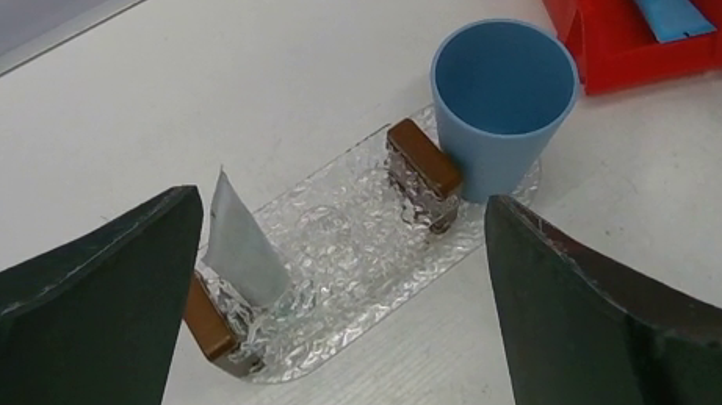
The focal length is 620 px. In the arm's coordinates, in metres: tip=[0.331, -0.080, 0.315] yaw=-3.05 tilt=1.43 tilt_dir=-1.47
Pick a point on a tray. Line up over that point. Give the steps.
Tray: pixel (332, 257)
Where the gripper would land: (387, 394)
Offset right in the image ≈ -0.040 m
Offset up in the image ≈ 0.094 m
Image right, in the arm's axes = (cos(yaw), sin(yaw)) = (cos(-3.05), sin(-3.05)) = (-0.996, -0.091)
Image up, in the arm's axes = (-sin(yaw), cos(yaw)) = (0.091, -0.996)
Move = offset right · image right + offset up · image up = -0.040 · (-0.996, -0.091) + 0.094 · (0.091, -0.996) = (0.048, -0.090) m
Target = tip + move = (0.331, -0.080) + (0.048, -0.090) = (0.379, -0.170) m
Length of the move = √(0.048² + (-0.090)²) = 0.102 m
Lined up before moving (within 0.02 m)? 0.102 ≥ 0.02, so no
